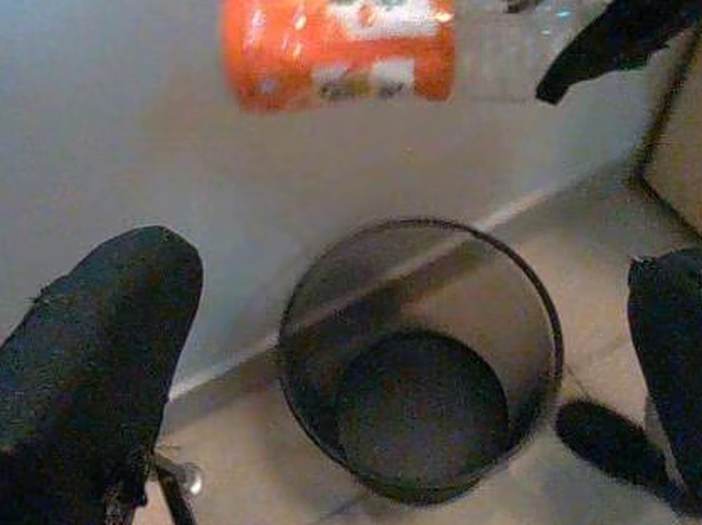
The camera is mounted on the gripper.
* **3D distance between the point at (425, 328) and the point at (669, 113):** 40.9 cm
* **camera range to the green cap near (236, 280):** no green cap in this image
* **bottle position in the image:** (339, 37)
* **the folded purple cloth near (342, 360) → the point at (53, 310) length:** no folded purple cloth in this image
